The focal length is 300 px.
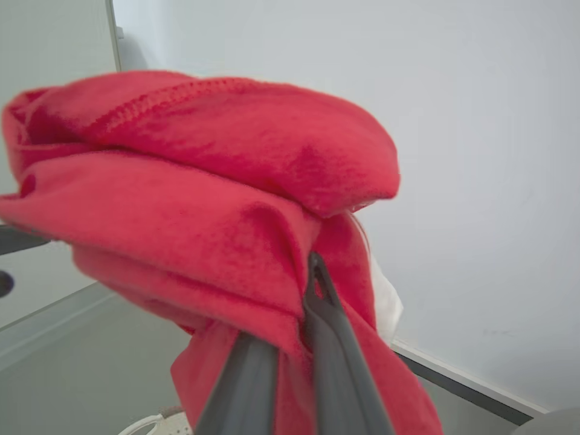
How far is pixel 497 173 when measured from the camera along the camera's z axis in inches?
18.30

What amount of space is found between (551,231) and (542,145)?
0.443 ft

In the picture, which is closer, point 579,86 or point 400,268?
point 579,86

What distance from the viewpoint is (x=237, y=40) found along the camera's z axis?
2.403 ft

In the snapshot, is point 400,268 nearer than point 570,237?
No

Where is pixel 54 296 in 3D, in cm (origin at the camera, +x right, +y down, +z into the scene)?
(-57.7, 19.2, 70.8)

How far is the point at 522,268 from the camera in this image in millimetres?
477

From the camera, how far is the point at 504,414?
0.561 m

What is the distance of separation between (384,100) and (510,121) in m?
0.209

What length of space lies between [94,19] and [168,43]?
0.863ft

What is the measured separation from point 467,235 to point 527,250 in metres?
0.093

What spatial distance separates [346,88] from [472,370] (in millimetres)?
649

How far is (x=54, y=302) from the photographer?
27.96 inches

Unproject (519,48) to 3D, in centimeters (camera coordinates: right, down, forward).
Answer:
(32.2, -23.9, 40.6)

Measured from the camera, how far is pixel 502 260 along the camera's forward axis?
49.4 centimetres

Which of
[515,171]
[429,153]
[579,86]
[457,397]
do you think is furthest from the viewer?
[457,397]

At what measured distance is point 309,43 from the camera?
61.7 centimetres

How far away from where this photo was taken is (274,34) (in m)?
0.662

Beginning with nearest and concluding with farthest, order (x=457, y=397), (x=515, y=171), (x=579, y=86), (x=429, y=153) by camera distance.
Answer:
(x=579, y=86)
(x=515, y=171)
(x=429, y=153)
(x=457, y=397)

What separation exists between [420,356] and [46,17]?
1.060m

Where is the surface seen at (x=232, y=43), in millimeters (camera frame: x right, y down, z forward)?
(-139, -421, 746)

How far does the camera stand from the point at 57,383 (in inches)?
22.67

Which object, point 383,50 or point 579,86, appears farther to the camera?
point 383,50
